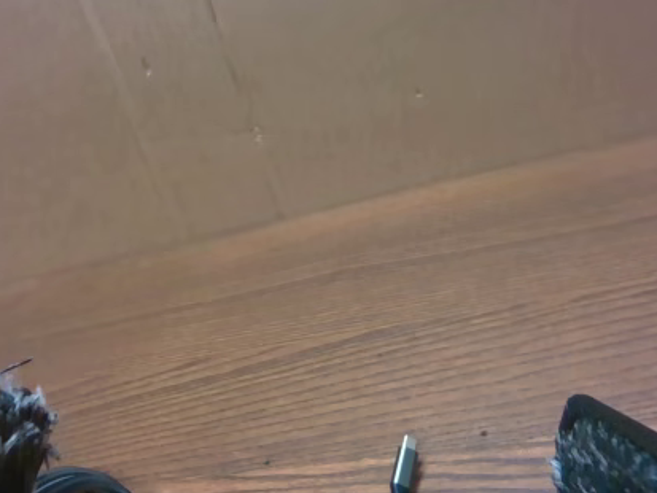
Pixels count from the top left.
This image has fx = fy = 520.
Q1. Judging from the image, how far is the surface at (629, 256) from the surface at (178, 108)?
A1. 0.489 m.

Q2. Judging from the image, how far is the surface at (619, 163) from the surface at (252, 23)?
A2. 0.413 m.

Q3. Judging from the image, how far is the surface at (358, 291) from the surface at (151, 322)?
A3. 0.221 m.

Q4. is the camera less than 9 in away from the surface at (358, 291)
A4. No.

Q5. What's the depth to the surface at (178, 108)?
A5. 0.608 m.

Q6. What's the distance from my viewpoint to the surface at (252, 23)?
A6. 0.556 m.

